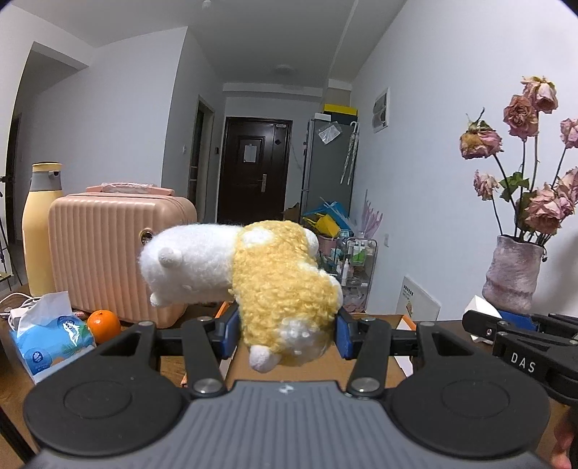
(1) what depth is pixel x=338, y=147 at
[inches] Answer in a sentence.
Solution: Pixel x=338, y=147 lies at roughly 113.1in from the camera.
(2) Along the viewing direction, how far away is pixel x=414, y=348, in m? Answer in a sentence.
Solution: Pixel x=414, y=348 sits 0.093m from the camera.
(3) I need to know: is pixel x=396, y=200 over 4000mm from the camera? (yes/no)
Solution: no
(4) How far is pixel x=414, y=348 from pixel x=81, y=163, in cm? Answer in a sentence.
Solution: As the crow flies, pixel x=414, y=348 to pixel x=81, y=163 is 346.3cm.
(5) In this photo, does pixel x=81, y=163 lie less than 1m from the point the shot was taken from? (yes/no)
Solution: no
